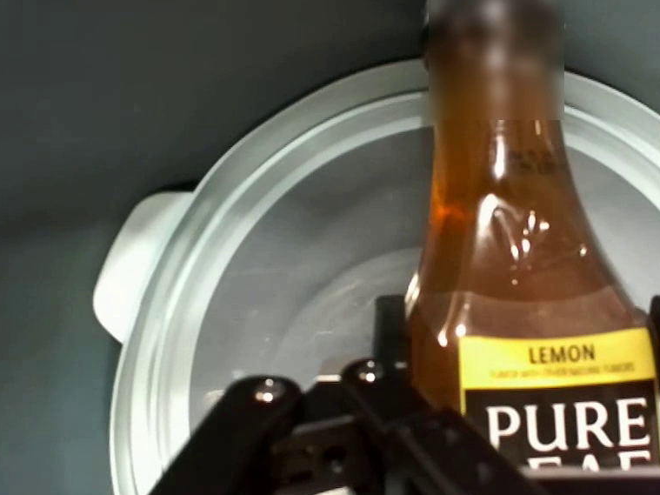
- farther target (the spot at (559, 351), the spot at (116, 158)): The spot at (116, 158).
- depth at the spot at (247, 65): 18.6 centimeters.
- the spot at (515, 143) ↔ the spot at (161, 202) distance: 10.3 centimeters.
- the spot at (290, 418) / the spot at (247, 65) distance: 11.1 centimeters.
